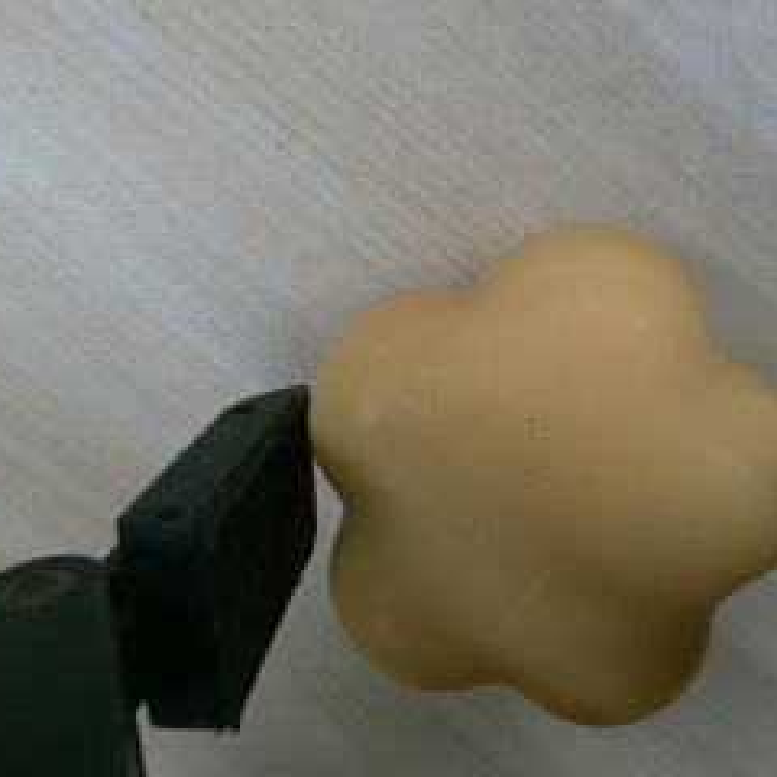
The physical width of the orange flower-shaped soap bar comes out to 6 cm.
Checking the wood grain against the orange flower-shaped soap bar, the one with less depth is the orange flower-shaped soap bar.
